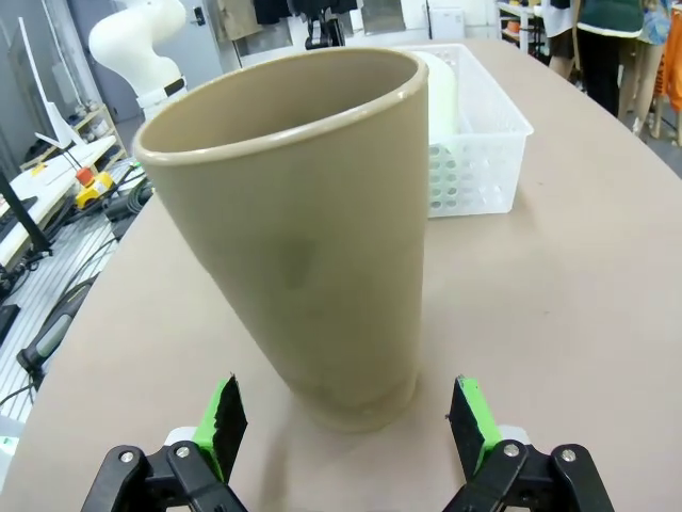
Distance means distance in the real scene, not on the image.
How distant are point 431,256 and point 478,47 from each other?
2.170ft

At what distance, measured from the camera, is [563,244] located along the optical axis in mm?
253

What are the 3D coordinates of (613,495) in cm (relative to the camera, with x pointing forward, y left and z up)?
(13.0, -13.0, -10.8)

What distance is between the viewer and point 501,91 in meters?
0.28

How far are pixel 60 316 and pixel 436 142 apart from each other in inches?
20.70

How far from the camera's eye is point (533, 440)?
163 mm

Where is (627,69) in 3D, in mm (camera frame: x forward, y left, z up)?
(1439, -1493, 1051)

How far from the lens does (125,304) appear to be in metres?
0.29

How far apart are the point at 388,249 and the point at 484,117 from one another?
30.7 centimetres

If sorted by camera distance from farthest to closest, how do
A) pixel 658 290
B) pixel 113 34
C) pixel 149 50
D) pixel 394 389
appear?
pixel 149 50 > pixel 113 34 > pixel 658 290 > pixel 394 389

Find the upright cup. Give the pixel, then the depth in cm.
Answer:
[308,236], 8.8 cm

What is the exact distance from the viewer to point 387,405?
0.551 feet

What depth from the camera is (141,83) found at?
25.79 inches

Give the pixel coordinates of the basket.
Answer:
(478, 149)

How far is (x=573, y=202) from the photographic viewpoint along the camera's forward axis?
0.933ft

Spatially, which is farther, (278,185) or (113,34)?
(113,34)

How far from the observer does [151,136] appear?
10.2cm

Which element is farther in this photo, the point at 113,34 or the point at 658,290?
the point at 113,34

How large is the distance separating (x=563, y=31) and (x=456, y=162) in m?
2.04
